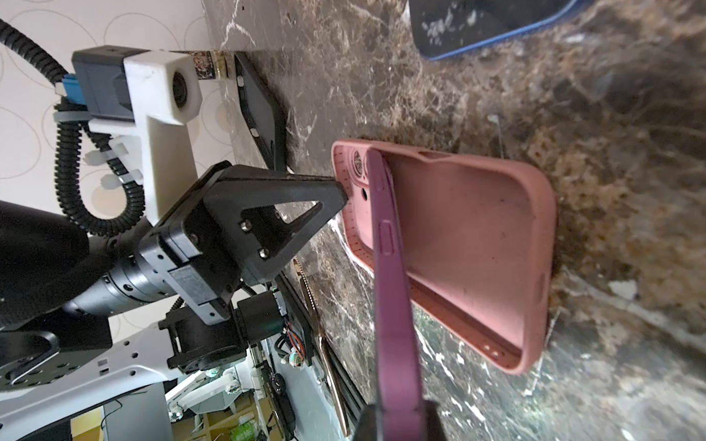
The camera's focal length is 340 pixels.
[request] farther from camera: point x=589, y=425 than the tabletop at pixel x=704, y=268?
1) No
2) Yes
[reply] 2
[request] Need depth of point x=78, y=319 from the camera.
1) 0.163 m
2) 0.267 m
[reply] 2
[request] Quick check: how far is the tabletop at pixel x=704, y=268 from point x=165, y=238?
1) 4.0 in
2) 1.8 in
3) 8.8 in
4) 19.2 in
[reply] 3
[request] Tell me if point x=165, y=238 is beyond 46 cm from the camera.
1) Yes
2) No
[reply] 2
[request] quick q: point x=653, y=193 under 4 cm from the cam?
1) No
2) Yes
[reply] 1
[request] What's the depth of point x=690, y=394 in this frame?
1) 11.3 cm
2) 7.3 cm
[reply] 2
